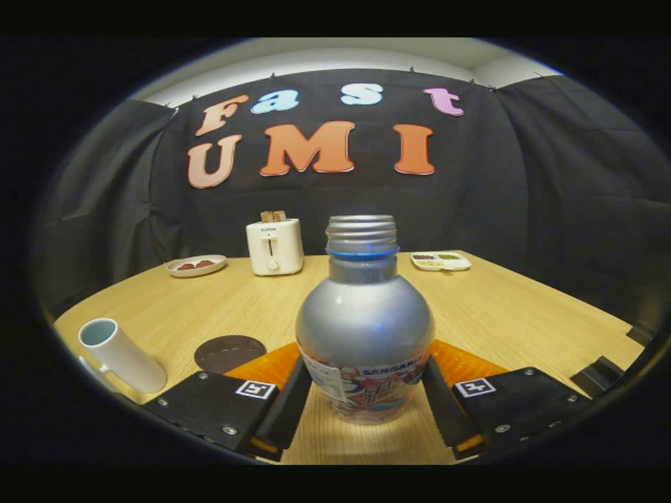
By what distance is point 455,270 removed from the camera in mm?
544

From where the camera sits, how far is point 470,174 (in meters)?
0.730

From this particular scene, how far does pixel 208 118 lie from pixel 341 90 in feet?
2.081

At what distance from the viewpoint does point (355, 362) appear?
0.275 feet

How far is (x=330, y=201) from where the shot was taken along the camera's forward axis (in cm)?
81.0

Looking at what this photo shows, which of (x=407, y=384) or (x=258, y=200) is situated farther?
(x=258, y=200)

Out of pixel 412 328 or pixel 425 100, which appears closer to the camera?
pixel 412 328

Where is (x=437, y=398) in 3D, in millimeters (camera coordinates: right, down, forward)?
(44, 78, 74)

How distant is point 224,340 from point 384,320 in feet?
0.899

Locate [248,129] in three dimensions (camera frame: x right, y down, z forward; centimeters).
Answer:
(-38.2, -58.3, 75.8)

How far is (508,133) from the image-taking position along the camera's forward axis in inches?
25.33

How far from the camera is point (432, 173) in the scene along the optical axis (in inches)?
29.53

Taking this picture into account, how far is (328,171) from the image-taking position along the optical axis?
0.784 m

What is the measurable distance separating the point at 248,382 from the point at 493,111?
4.104 ft

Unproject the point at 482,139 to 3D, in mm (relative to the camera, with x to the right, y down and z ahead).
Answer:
(604, -559, 682)

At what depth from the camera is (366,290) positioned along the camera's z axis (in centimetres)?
9.4

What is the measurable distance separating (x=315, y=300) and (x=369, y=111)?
90.5 cm

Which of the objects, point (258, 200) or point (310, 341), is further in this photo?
point (258, 200)

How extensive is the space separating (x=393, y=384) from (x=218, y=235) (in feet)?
3.103

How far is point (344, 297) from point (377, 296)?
0.55 inches

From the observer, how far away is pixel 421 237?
809 millimetres
